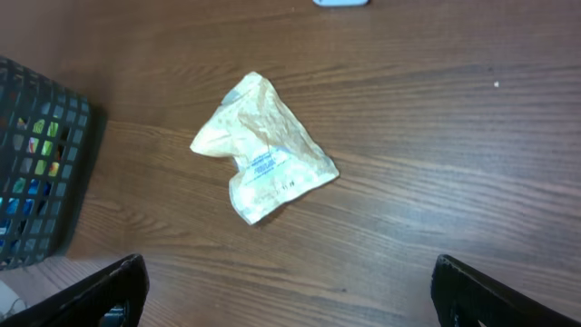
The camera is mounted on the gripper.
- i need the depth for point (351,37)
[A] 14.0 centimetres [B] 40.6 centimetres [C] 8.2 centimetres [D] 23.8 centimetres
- [B] 40.6 centimetres
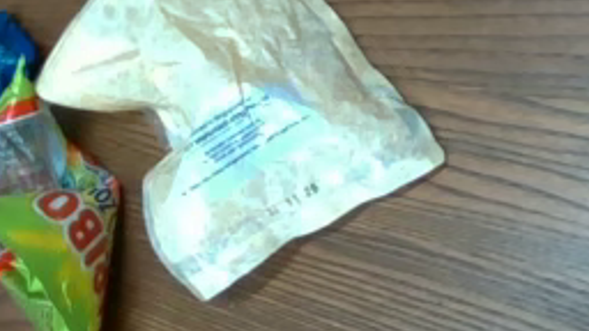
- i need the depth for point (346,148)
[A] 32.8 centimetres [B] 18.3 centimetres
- [A] 32.8 centimetres
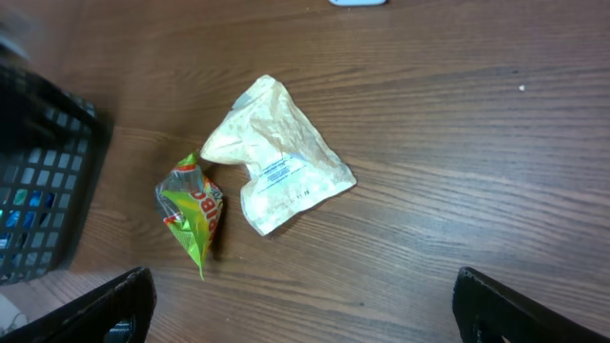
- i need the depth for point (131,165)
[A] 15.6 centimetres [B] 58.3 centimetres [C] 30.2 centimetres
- [B] 58.3 centimetres
